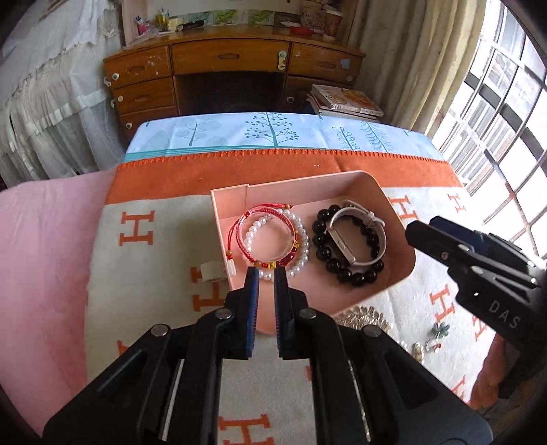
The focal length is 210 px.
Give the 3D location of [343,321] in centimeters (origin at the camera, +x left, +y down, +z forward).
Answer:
(-7.0, 10.0, 16.9)

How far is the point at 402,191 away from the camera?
273 millimetres

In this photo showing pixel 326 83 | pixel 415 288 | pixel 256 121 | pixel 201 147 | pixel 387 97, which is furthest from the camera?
pixel 326 83

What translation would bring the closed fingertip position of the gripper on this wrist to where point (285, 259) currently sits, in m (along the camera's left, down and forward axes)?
(-0.016, 0.007, 0.061)

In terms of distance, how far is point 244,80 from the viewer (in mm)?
815

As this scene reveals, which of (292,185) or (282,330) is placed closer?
(282,330)

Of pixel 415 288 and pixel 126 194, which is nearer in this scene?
pixel 415 288

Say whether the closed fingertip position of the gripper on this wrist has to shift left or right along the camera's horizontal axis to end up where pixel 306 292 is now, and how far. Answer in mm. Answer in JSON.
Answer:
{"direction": "right", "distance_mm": 35}

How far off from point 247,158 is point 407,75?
68.3cm

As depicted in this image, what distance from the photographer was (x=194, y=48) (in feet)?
2.011

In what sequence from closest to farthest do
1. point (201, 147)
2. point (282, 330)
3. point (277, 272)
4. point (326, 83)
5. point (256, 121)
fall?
point (282, 330) < point (277, 272) < point (201, 147) < point (256, 121) < point (326, 83)

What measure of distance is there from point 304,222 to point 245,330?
0.162 m

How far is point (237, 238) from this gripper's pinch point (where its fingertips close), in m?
0.069

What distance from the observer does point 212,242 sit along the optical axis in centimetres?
20.6

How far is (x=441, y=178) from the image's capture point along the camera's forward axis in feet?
1.021

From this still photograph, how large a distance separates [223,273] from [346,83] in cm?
100.4

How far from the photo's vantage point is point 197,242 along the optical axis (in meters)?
0.204

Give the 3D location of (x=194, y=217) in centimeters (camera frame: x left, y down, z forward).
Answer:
(8.0, 0.3, 21.9)

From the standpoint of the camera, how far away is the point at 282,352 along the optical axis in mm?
66

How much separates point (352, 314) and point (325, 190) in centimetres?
13.5

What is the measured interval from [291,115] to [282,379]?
39.0cm

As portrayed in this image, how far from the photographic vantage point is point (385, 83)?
638mm

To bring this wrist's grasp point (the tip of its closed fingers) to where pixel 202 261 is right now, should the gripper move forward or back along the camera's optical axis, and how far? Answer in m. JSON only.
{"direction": "forward", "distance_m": 0.063}

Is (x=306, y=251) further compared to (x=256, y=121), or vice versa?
(x=256, y=121)

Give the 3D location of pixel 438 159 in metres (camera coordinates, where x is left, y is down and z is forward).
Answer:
(-0.393, -0.129, 0.354)

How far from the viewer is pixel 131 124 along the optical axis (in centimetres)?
85.4

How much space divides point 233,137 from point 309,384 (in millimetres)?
324
